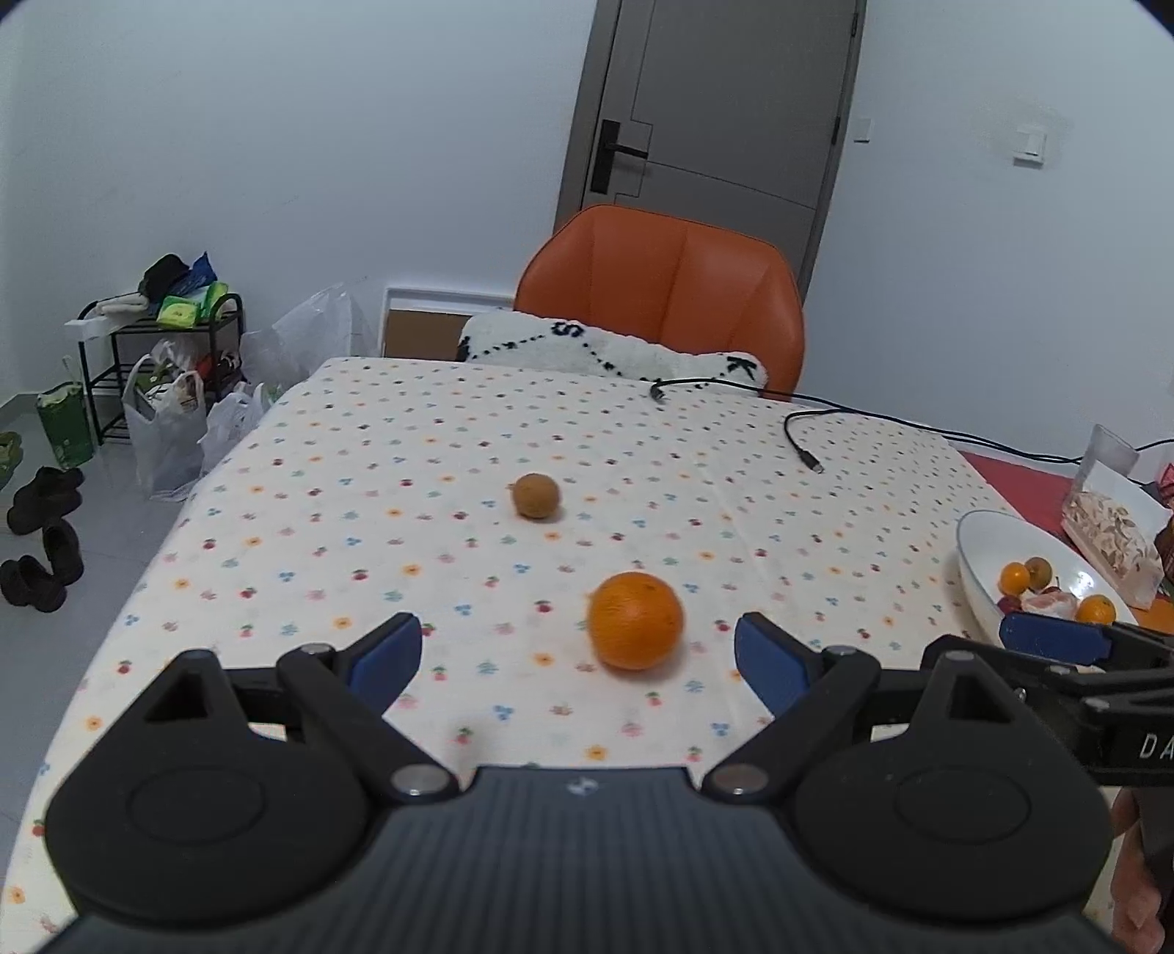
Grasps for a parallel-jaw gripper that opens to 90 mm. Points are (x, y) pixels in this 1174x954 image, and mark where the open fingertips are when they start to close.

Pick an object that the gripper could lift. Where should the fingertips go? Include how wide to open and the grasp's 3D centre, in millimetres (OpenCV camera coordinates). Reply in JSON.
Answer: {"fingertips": [[478, 518], [586, 495]], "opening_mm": 71, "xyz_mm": [-27, 9, 312]}

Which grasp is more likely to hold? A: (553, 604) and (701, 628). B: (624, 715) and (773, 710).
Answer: A

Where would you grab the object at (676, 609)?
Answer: [[561, 619], [697, 663]]

